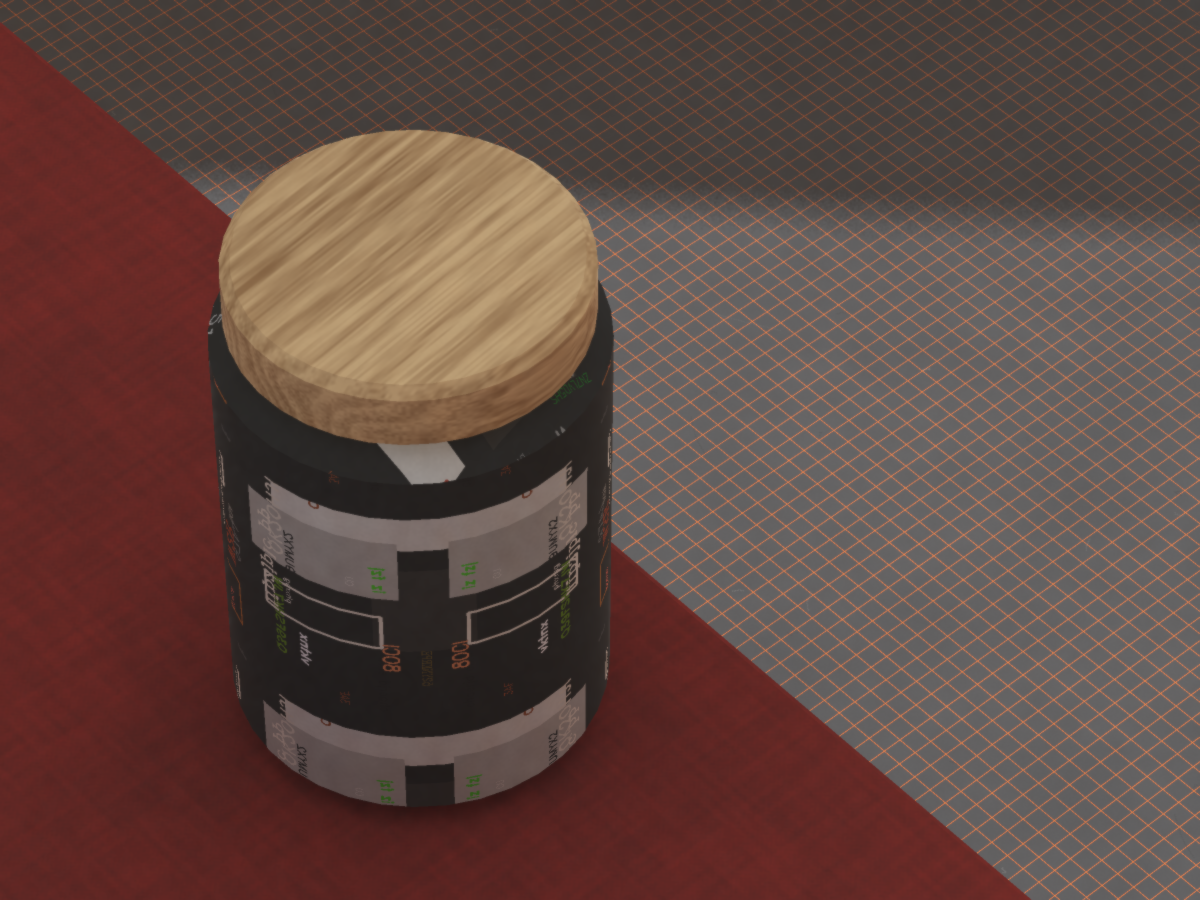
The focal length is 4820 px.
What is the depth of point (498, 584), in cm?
85.6
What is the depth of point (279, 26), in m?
2.108
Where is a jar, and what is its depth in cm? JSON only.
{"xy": [414, 466], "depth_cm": 83.0}
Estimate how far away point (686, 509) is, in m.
1.920
